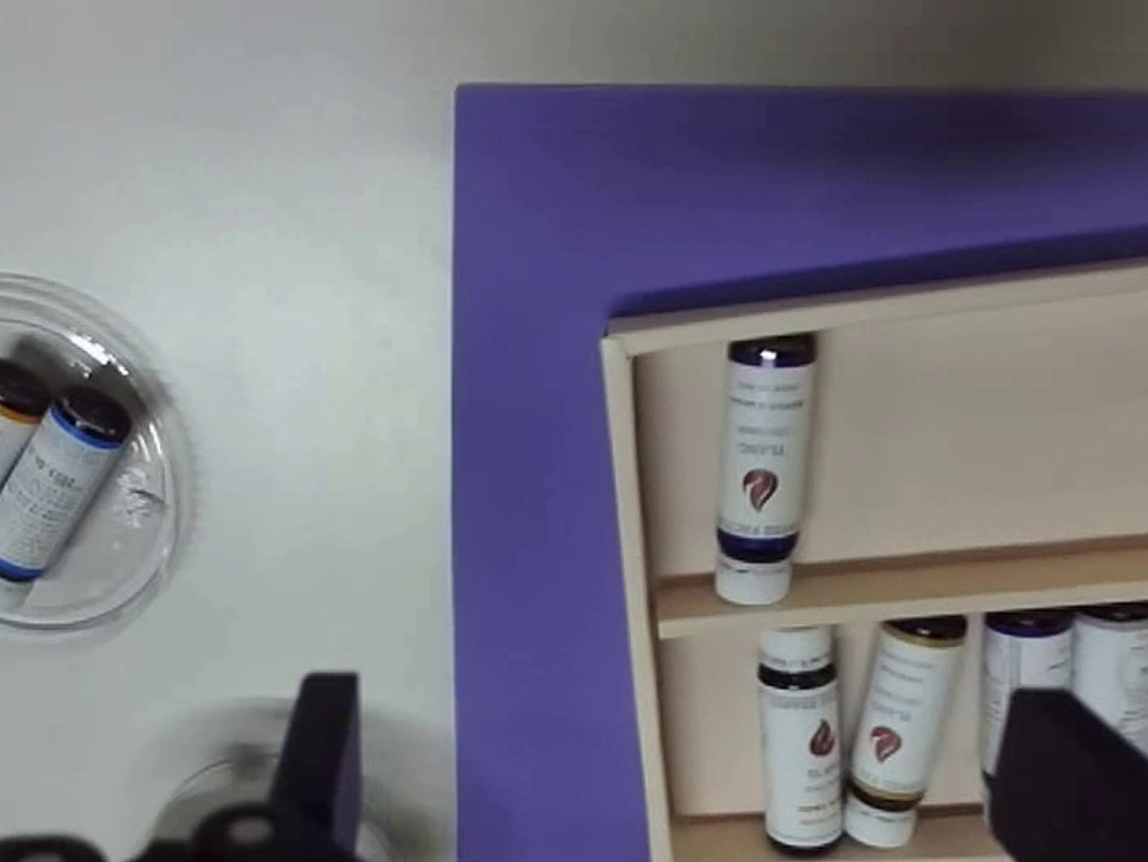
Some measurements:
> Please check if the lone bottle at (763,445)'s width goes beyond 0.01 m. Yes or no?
yes
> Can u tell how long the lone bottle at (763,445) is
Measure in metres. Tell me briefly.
It's about 0.079 m long.
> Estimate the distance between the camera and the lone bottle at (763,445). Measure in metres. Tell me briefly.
That's 0.329 m.
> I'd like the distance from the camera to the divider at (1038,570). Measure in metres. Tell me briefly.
Its depth is about 0.347 m.
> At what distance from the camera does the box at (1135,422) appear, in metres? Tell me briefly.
0.338 m.
